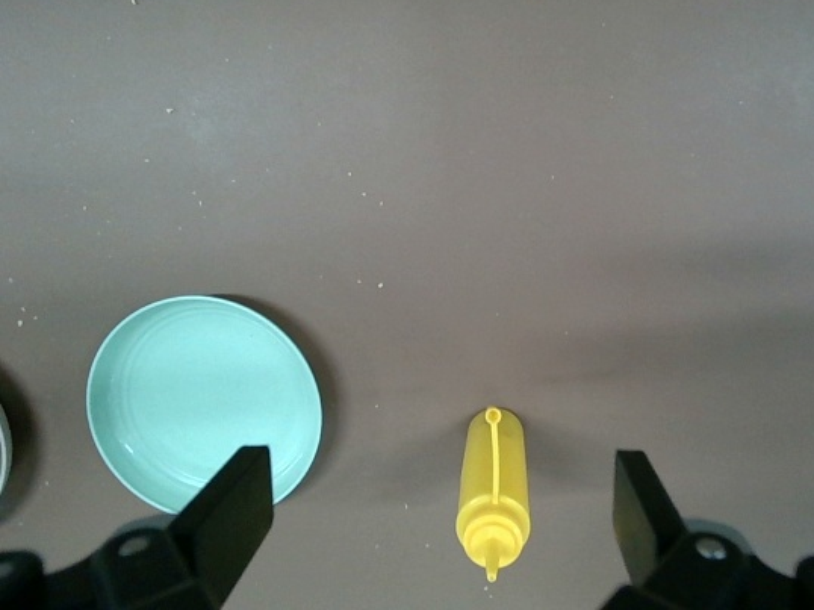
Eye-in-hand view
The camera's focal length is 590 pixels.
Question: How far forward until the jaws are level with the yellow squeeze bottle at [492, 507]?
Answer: That'd be 20.0 cm.

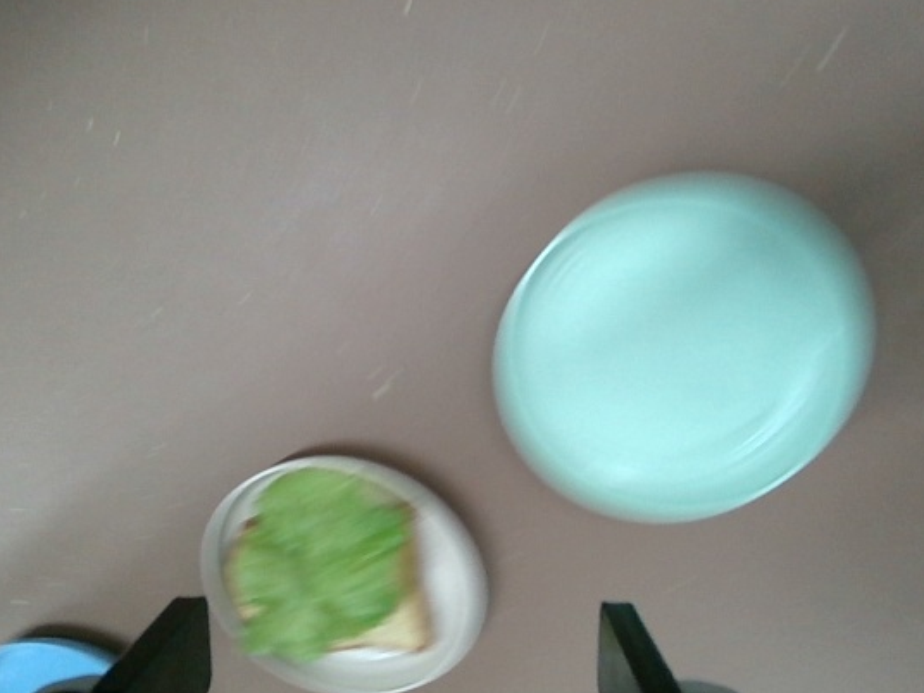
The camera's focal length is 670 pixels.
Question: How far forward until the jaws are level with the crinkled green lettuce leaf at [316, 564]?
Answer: That'd be 30.1 cm.

